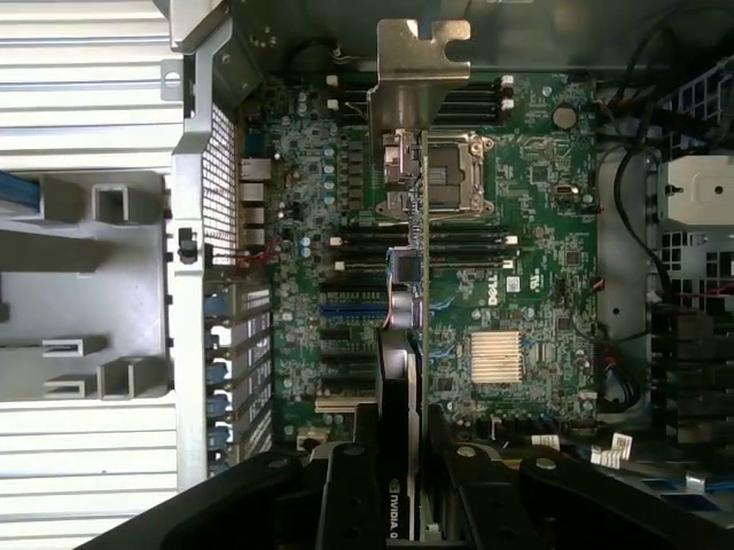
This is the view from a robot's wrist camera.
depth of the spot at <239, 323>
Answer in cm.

29.3 cm

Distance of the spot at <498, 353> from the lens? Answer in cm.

39.2 cm

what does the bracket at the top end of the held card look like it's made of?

Bare, shiny metal

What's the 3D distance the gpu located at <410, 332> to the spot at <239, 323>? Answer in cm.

16.8 cm

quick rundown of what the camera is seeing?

A dark gripper is holding an NVIDIA card edge-on over the inside of a desktop computer. Below it is a green Dell motherboard with memory slots, expansion slots and a tan heatsink. Grey chassis parts are on the left and cables run along the right.

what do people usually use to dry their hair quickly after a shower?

A hair dryer

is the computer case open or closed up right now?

It's open, with the inside exposed.

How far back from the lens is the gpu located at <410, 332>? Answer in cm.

15.7 cm

